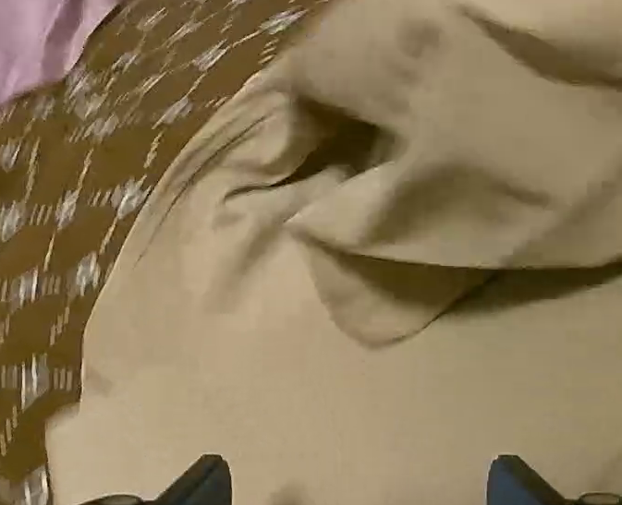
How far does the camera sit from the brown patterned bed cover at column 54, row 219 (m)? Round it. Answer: about 0.44 m
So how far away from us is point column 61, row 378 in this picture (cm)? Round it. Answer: about 31 cm
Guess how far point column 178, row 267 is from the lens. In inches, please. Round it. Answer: about 11 in
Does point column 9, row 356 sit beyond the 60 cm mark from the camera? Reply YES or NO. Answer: NO
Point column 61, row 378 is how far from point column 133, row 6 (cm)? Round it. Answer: about 49 cm
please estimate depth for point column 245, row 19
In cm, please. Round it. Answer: about 46 cm
